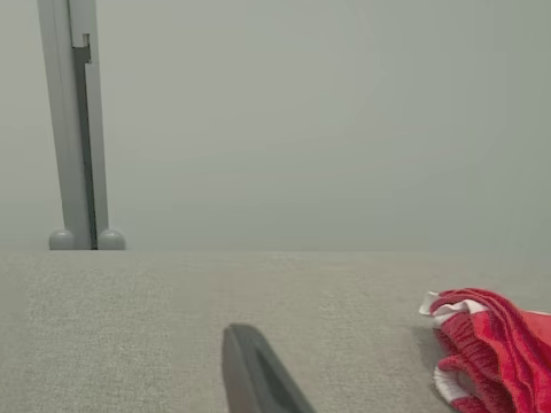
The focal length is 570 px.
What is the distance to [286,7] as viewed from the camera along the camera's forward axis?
0.72m

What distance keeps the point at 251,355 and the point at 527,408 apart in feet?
0.68

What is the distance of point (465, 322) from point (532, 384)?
62 millimetres

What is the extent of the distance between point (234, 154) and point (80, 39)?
24.5cm

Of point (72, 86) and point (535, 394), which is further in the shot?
point (72, 86)

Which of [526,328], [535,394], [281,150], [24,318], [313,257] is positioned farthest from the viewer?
[281,150]

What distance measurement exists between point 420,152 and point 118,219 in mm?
401

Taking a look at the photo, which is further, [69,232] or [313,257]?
[69,232]

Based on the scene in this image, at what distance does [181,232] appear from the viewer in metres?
0.82

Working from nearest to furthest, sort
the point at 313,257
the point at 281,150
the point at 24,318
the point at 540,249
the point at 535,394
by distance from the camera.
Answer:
the point at 535,394 < the point at 24,318 < the point at 313,257 < the point at 281,150 < the point at 540,249

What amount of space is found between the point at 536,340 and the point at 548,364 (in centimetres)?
1.2

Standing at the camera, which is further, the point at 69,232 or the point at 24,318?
the point at 69,232

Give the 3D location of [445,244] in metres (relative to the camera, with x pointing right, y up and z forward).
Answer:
(0.219, -0.056, 0.867)

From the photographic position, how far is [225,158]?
785mm

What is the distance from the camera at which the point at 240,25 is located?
2.373ft

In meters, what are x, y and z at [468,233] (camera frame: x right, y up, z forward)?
(0.246, -0.041, 0.867)

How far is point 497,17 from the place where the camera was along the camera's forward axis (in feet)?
2.50

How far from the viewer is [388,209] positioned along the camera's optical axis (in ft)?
2.76

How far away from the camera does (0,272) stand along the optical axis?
416 mm

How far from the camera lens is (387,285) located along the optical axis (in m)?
0.45

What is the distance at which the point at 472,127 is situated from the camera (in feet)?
2.65

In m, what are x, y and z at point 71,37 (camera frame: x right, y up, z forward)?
(-0.254, 0.218, 0.709)

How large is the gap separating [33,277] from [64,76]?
389 mm
